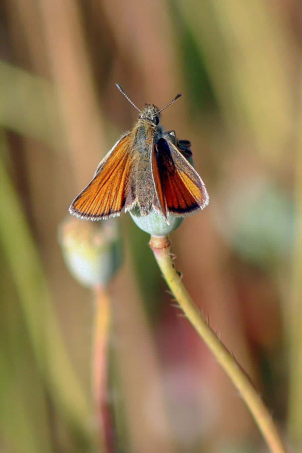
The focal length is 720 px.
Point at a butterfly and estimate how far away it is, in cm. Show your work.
Position in the image: (144, 174)
Endpoints: (69, 212), (190, 151)
Apparent size = sqrt((190 - 69)^2 + (212 - 151)^2) = 136 px
Physical size ≈ 1.6 cm
Depth = focal length * physical size / apparent size = 720 * 1.6 / 136 = 8.5 cm
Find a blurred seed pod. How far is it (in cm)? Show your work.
Position in the image: (90, 249)
Endpoints: (70, 216), (107, 283)
Apparent size = sqrt((107 - 70)^2 + (283 - 216)^2) = 77 px
Physical size ≈ 1.2 cm
Depth = focal length * physical size / apparent size = 720 * 1.2 / 77 = 11.2 cm
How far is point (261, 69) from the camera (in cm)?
15.5
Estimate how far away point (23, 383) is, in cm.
14.7
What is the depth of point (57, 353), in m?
0.136
